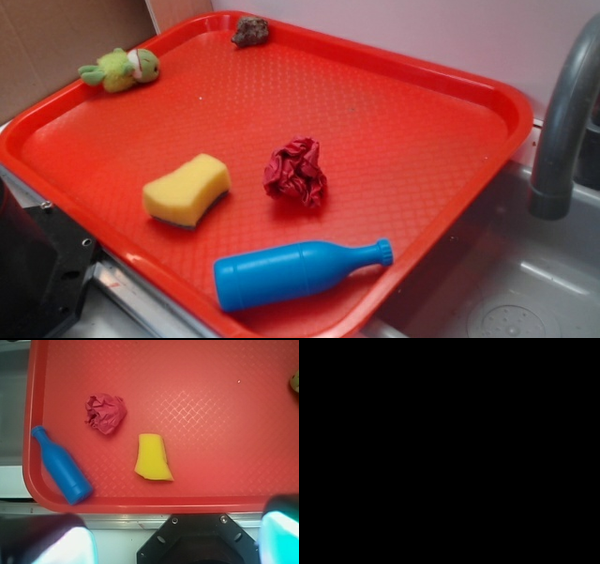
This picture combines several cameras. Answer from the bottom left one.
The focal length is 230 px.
how wide the blue bottle located at (x=62, y=466) is? (Unit: cm)
Maybe 3.1 cm.
Which is the more distant of the red paper located at (x=105, y=413) and the orange-red tray located at (x=199, y=363)?
It's the orange-red tray.
I'm about to grab the red paper located at (x=105, y=413). How wide is it? (Unit: cm)
I'd estimate 4.4 cm.
Work out how long the blue bottle located at (x=62, y=466) is. (Unit: cm)
10.8 cm, roughly.
What depth does the camera see the blue bottle located at (x=62, y=466) at? (Unit: cm)
About 26.5 cm.
